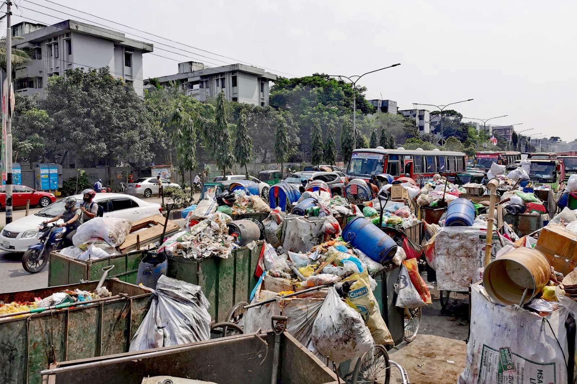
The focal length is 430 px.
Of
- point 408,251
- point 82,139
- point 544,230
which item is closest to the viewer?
point 544,230

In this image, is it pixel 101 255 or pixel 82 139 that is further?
pixel 82 139

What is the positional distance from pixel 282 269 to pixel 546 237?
3040 mm

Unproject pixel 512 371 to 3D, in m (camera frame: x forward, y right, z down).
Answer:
(4.01, 2.06, 1.65)

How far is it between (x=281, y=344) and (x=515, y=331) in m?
2.19

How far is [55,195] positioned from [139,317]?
26436mm

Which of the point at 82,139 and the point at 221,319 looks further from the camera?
the point at 82,139

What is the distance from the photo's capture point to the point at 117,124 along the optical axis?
97.3ft

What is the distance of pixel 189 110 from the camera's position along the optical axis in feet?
139

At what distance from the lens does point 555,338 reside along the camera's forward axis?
3881mm

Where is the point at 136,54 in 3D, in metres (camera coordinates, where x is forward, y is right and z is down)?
(46.88, -16.38, -14.83)

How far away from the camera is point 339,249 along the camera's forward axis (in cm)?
577

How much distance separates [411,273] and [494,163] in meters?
18.5

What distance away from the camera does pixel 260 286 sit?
5316mm

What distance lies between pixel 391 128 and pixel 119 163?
148ft

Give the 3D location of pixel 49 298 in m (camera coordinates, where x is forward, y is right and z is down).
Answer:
(4.47, -2.46, 1.09)

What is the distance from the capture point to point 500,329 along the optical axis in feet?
13.4

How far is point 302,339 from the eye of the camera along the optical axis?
168 inches

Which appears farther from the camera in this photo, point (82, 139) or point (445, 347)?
point (82, 139)

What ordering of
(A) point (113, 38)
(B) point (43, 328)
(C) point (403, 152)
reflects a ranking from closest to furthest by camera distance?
(B) point (43, 328) → (C) point (403, 152) → (A) point (113, 38)

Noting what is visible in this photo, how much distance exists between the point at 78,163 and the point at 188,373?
34732 millimetres

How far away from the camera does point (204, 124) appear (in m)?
29.7

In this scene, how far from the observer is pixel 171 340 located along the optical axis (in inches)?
168
